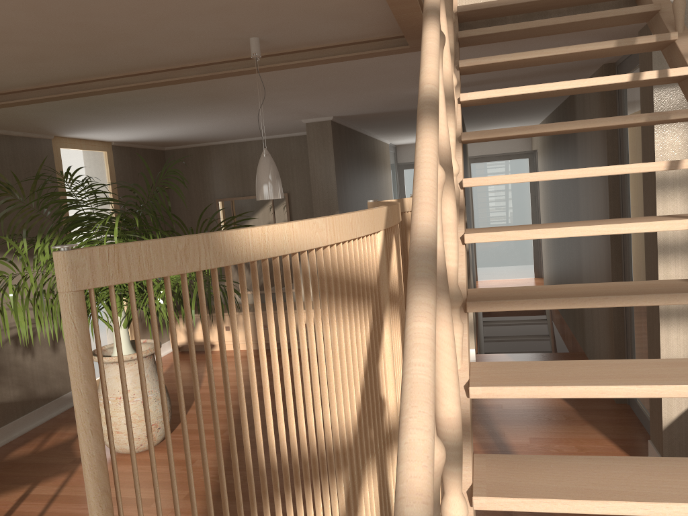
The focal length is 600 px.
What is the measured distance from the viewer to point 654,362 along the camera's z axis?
1.52 metres

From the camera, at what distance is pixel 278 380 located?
3.12ft

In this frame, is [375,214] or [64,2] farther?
[64,2]

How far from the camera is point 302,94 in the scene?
13.9ft

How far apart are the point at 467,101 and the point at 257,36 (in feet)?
3.80

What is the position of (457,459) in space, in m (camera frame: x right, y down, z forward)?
(0.22, 0.39, 1.14)

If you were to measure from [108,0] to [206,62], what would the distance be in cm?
111

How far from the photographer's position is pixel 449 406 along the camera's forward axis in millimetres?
1122

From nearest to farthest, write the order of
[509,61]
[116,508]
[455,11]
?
1. [509,61]
2. [455,11]
3. [116,508]

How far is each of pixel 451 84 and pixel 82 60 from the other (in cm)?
216

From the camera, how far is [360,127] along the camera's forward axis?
22.4ft

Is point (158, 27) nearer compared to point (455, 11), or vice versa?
point (158, 27)

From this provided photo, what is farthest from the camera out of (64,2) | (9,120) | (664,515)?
(9,120)

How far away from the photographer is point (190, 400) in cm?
520

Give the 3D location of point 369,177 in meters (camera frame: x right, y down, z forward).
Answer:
(0.33, -1.02, 7.49)

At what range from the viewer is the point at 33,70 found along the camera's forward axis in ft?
10.6

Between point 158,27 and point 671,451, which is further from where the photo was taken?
point 671,451

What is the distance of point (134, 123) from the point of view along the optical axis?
16.3 ft

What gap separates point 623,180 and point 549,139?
3.48 meters

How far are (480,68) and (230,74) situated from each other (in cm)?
146

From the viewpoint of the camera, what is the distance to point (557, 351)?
1043 cm

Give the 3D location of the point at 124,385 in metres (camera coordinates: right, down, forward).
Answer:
(-0.28, 0.16, 0.77)

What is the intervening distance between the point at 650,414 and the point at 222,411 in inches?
123
